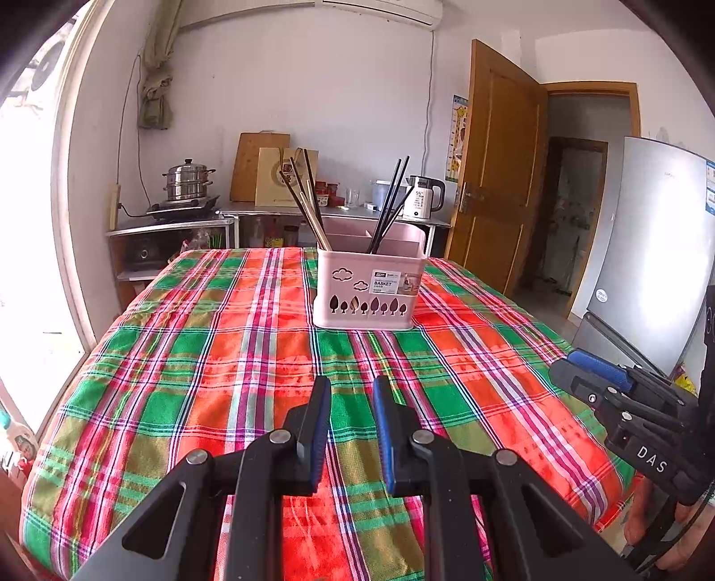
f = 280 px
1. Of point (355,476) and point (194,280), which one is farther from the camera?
Point (194,280) is the farther one.
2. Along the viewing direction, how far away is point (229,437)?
About 0.201 m.
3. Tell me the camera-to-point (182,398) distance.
Point (182,398) sits about 0.226 m away.
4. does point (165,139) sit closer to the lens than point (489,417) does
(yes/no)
no
